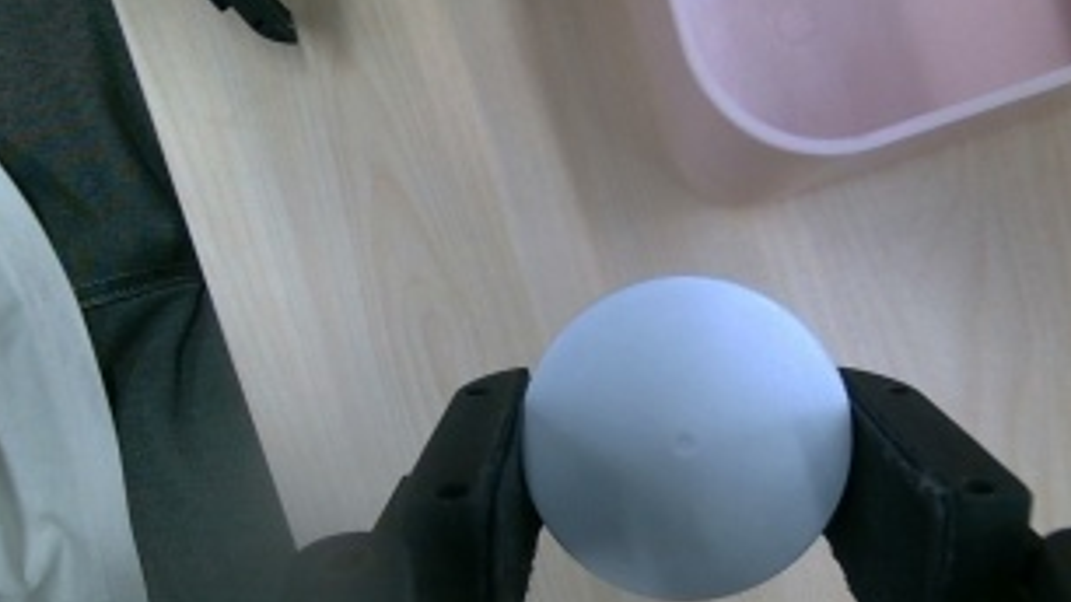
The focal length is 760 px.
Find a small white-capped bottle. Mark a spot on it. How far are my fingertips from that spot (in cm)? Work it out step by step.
Where the fingertips would meet: at (671, 428), depth ~ 11.2 cm
Small white-capped bottle: at (684, 456), depth ~ 8.9 cm
Forward = object depth - fingertip depth = 8.9 - 11.2 = -2.3 cm
Right of the fingertips ~ 0.0 cm
Down from the fingertips ~ 0.2 cm
Total distance = sqrt(forward**2 + right**2 + down**2) = sqrt((-2.3)**2 + 0.0**2 + 0.2**2) = 2.3 cm
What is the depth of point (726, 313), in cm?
9.1
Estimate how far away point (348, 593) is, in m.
0.065
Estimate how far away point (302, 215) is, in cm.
26.4
